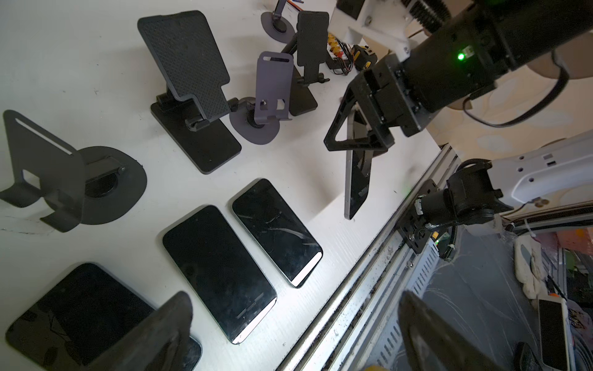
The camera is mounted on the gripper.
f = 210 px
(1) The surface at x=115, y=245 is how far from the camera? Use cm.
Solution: 22.0 centimeters
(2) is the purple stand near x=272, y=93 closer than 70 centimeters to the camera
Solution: yes
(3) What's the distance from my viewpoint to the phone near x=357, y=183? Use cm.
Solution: 26.2 centimeters
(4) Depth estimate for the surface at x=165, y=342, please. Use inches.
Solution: 3.0 inches
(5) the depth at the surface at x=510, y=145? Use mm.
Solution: 554 millimeters
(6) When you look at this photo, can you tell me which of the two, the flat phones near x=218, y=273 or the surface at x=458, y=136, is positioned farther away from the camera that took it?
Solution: the surface at x=458, y=136
